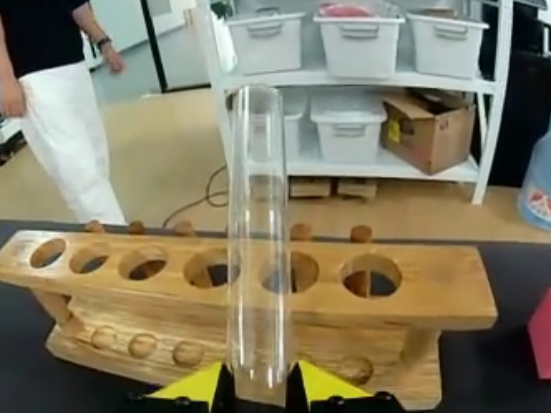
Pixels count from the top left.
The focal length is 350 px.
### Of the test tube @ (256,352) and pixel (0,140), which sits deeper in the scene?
Pixel (0,140).

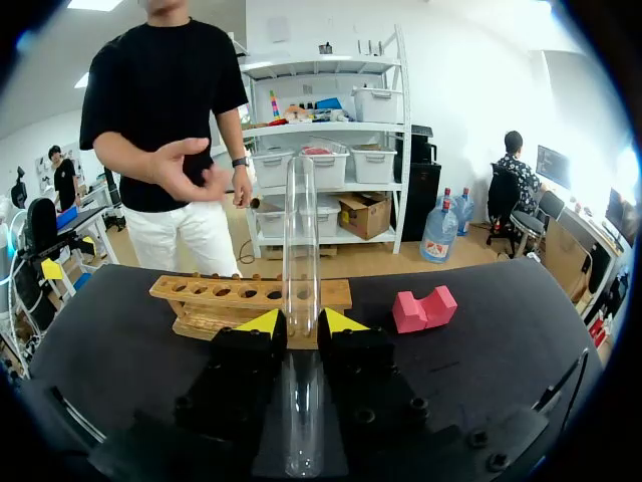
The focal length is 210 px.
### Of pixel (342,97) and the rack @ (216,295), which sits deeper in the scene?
Pixel (342,97).

